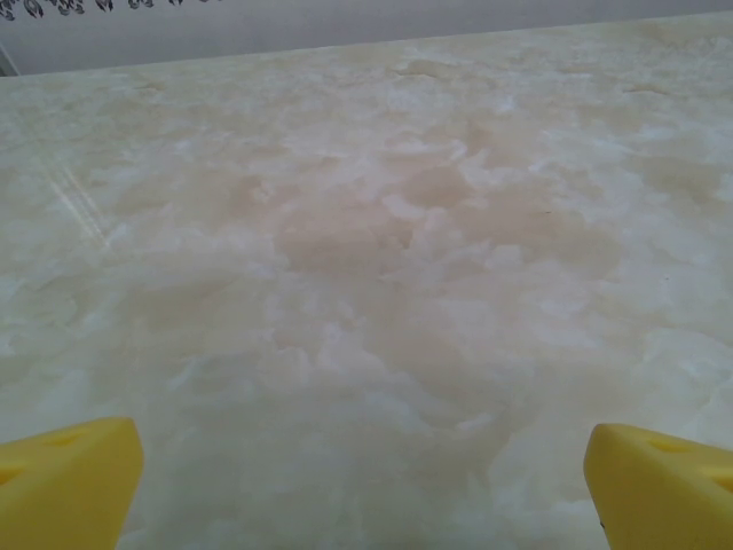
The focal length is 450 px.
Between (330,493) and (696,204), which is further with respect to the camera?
(696,204)

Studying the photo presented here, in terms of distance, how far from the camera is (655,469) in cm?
7.3

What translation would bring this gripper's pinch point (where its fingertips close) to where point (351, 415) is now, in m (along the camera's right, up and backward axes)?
(-0.004, -0.017, -0.077)

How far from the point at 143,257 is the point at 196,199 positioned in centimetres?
4.7

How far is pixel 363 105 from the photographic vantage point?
0.315 metres

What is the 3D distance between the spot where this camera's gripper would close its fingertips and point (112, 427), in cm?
4.9

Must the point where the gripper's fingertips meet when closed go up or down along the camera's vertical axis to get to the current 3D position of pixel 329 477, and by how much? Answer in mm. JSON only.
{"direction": "down", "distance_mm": 35}

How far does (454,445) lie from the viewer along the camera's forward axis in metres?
0.161

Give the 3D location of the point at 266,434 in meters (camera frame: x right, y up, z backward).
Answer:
(-0.035, -0.058, -0.168)

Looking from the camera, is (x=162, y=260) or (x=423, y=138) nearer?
(x=162, y=260)

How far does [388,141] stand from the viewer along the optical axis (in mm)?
284

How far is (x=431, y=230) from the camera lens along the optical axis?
0.756 feet

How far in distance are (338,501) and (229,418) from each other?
53mm

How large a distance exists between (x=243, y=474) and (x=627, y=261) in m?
0.190

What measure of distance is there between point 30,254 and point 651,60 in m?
0.430

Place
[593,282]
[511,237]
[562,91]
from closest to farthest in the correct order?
[593,282] < [511,237] < [562,91]

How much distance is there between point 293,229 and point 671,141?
0.752ft

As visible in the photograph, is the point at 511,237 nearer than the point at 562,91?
Yes

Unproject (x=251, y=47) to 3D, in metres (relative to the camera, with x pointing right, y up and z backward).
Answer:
(-0.096, 0.206, -0.398)

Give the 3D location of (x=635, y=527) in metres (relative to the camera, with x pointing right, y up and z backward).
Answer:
(0.048, -0.044, -0.078)

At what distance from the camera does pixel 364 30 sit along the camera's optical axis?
39.0 cm

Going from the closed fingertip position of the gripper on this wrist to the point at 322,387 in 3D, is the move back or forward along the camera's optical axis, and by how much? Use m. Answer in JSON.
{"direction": "forward", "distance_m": 0.085}

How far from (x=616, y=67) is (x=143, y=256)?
1.137ft

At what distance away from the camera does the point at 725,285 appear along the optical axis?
0.196 m

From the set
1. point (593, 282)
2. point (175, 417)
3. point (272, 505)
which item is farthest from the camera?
point (593, 282)

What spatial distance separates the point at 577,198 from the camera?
239 mm

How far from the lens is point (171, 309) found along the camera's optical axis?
209 millimetres
